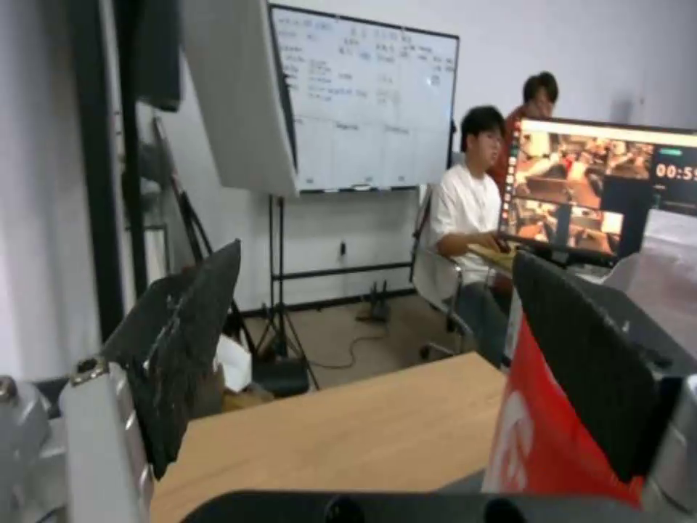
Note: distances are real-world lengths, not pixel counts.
What is the distance between the spot at 428,476 and the spot at 341,146, measured point to point? A rough figure will do. Don't use digits.
=> two hundred sixty centimetres
In terms of distance from the camera, by what margin does the spot at 312,73 exceed the spot at 621,442? A rough figure will do. Don't use digits.
=> two hundred sixty-four centimetres
ok so the spot at 341,146 and the spot at 428,476, which one is further away from the camera in this shot
=> the spot at 341,146
How far off is the spot at 426,204 from whoever took this picture? A rough figure will do. Don't use digits.
=> two hundred twenty-seven centimetres
How far back from the lens is the spot at 351,370? A rough figure will do. Don't use digits.
=> two hundred fifty-nine centimetres
